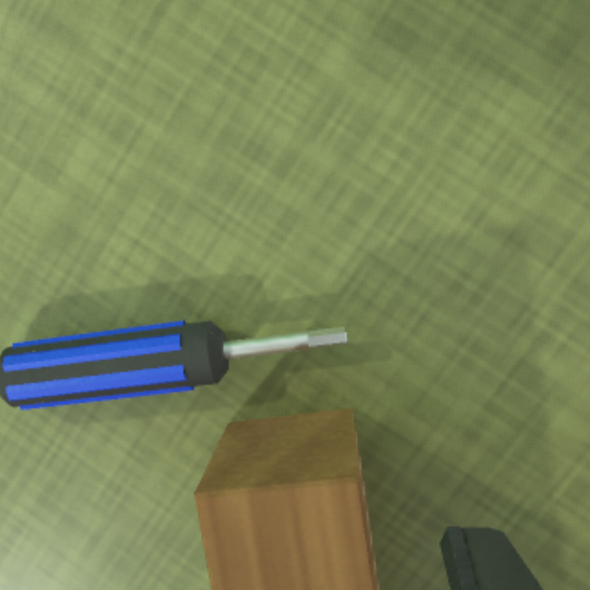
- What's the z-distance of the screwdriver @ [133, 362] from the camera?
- 18.1cm
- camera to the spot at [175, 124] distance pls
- 19.1cm
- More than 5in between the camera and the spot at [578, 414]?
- Yes
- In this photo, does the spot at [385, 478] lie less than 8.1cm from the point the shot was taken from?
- No
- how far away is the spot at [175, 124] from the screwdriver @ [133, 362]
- 6.5cm
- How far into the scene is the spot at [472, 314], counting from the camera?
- 19.3cm
